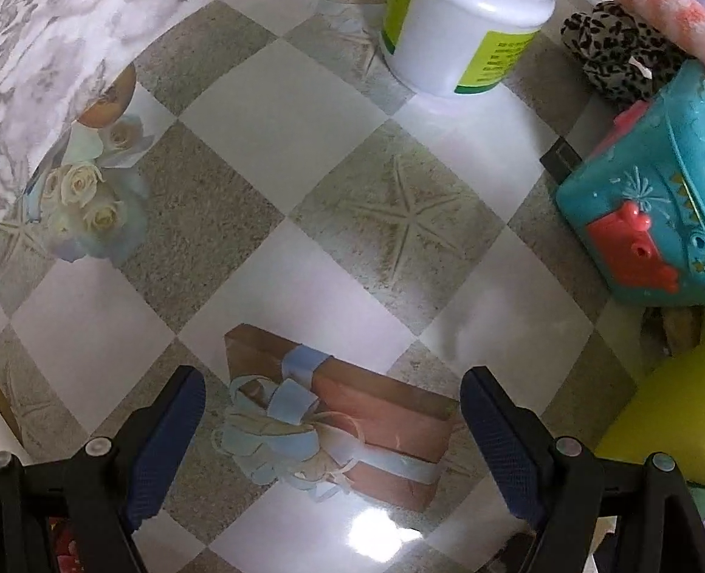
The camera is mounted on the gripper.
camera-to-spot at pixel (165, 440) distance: 8.0 cm
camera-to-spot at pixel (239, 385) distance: 13.0 cm
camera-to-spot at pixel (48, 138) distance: 12.7 cm
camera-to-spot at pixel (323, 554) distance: 12.7 cm
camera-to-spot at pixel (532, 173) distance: 14.9 cm
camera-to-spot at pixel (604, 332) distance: 14.7 cm
